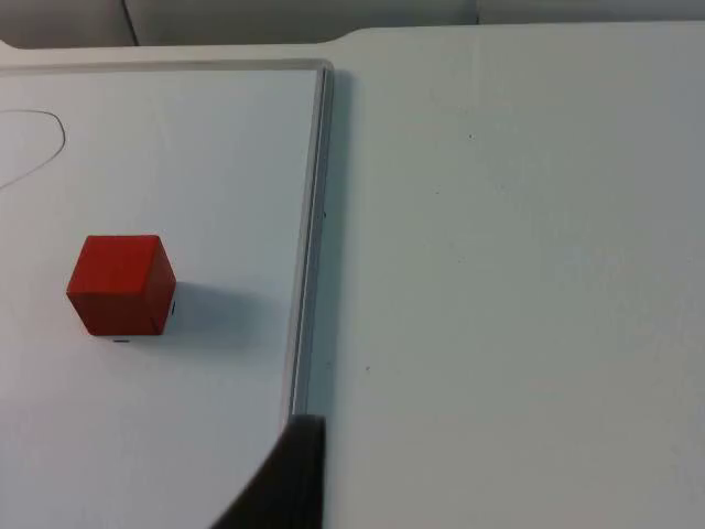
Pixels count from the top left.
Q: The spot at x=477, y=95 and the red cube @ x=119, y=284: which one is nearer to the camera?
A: The nearer one is the red cube @ x=119, y=284.
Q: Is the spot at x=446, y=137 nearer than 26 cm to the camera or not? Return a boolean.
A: False
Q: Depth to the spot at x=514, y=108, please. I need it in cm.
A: The camera is 62.5 cm from the spot at x=514, y=108.
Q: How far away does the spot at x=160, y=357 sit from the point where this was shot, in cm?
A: Around 45.2 cm.
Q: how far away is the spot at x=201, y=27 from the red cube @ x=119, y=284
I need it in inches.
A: About 18.4 in apart.
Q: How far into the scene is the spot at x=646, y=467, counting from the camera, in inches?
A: That's 15.5 in.
